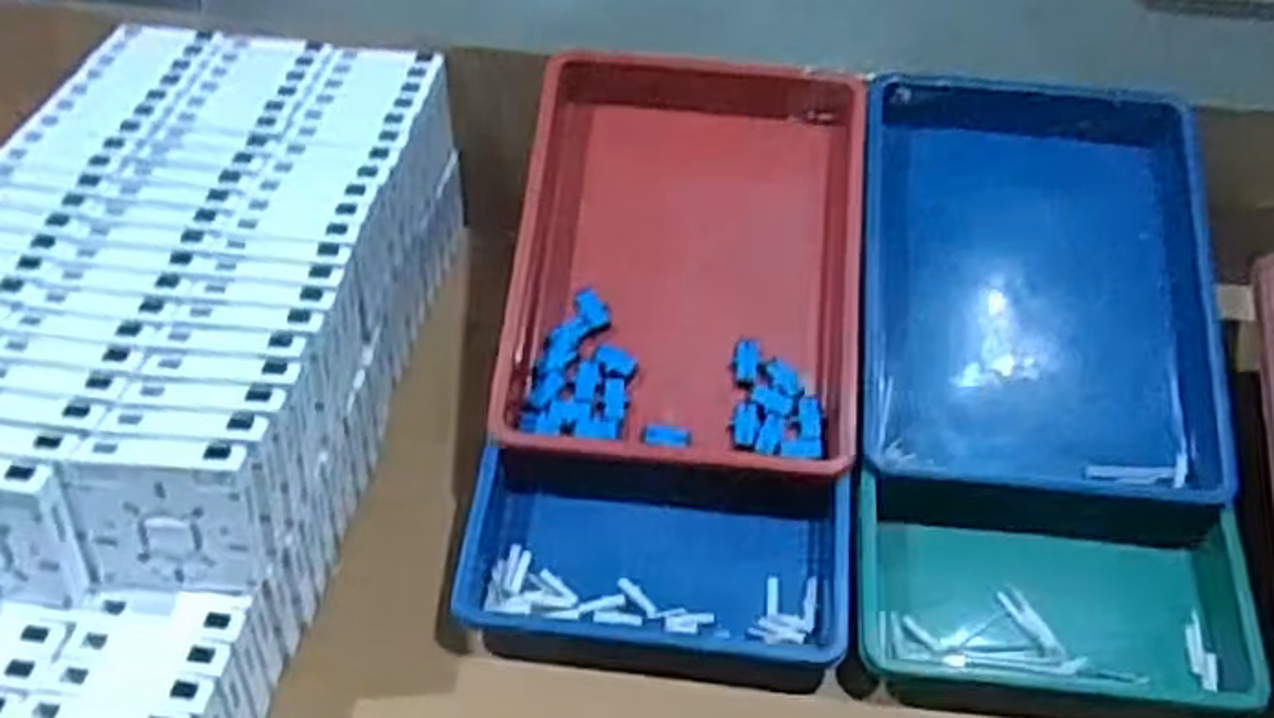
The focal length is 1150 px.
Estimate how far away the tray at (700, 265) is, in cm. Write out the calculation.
Edges: (676, 57), (676, 465)
Actual span: about 29.6 cm
Span in pixels = 465 - 57 = 408 px
Depth = focal length * actual span / span in pixels = 1150 * 29.6 / 408 = 83.4 cm
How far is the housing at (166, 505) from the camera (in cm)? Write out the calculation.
Edges: (71, 515), (259, 515)
Actual span: about 10.1 cm
Span in pixels = 259 - 71 = 188 px
Depth = focal length * actual span / span in pixels = 1150 * 10.1 / 188 = 61.8 cm
